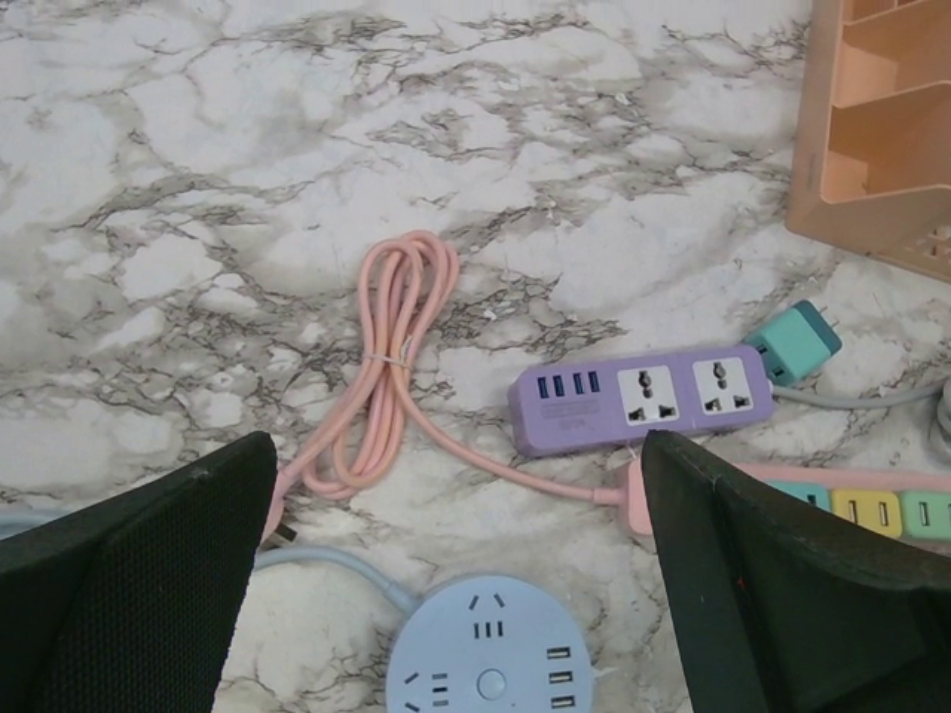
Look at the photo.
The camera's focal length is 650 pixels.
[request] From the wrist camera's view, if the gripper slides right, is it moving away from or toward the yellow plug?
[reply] toward
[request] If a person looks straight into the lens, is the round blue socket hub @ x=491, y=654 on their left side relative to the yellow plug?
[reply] no
